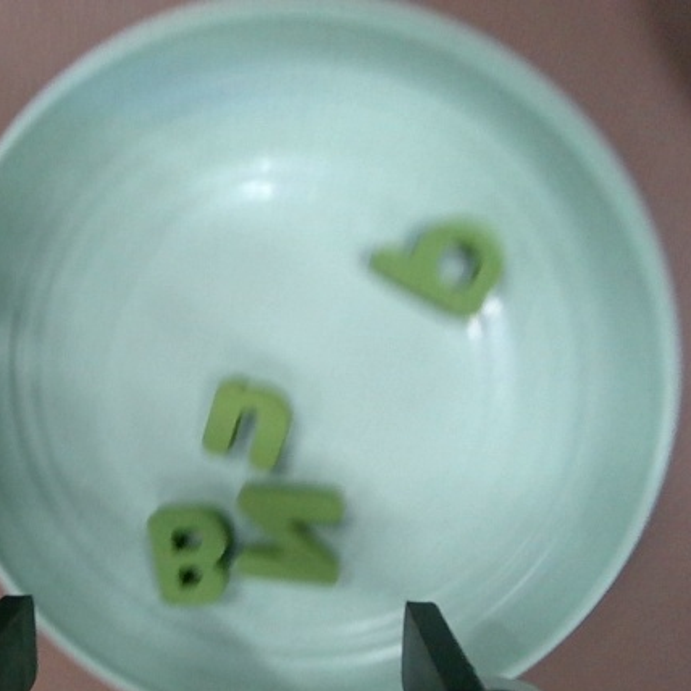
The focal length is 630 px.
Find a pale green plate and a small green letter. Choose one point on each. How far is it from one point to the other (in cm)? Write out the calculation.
Pale green plate: pixel (170, 226), depth ≈ 17.7 cm
Small green letter: pixel (188, 536), depth ≈ 19.3 cm
Offset across the image ≈ 9.1 cm
Depth offset = 19.3 - 17.7 = 1.6 cm
Distance = √(offset across the image² + depth offset²) = √(9.1² + 1.6²) = 9.2 cm
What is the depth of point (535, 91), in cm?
14.7
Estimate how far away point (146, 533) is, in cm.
19.7
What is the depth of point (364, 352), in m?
0.174
